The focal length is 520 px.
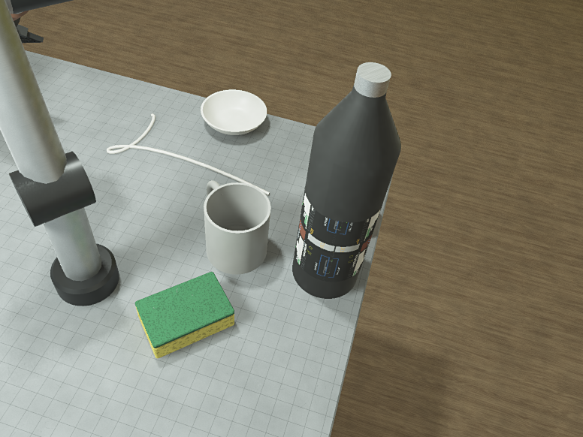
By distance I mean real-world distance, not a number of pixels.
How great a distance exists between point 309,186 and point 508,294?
135.6 centimetres

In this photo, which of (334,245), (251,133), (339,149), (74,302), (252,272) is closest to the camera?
(339,149)

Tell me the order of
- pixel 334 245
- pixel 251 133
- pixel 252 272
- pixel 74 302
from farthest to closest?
1. pixel 251 133
2. pixel 252 272
3. pixel 74 302
4. pixel 334 245

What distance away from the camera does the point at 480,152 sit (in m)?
2.130

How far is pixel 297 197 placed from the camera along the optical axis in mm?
778

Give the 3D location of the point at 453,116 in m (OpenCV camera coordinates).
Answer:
(0.702, -0.445, 2.267)

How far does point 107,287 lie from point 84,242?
8.1cm

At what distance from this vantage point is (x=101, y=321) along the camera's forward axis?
62.1cm

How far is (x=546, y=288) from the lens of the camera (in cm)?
172.0

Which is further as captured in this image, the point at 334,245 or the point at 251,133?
the point at 251,133

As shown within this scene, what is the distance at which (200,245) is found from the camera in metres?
0.706

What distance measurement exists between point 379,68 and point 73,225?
346 mm

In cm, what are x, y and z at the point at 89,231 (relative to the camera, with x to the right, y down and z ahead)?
(-22.3, 1.5, 57.7)

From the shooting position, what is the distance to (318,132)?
20.08 inches

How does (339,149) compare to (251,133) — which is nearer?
(339,149)

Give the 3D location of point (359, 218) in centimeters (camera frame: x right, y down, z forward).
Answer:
(7.2, 0.0, 55.0)

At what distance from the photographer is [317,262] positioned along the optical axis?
0.617 m

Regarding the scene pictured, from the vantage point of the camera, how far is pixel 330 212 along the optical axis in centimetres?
54.6

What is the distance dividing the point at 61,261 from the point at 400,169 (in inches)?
63.16

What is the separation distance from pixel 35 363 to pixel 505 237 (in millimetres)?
1639

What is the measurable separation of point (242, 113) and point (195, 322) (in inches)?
16.36

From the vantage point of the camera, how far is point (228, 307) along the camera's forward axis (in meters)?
0.612
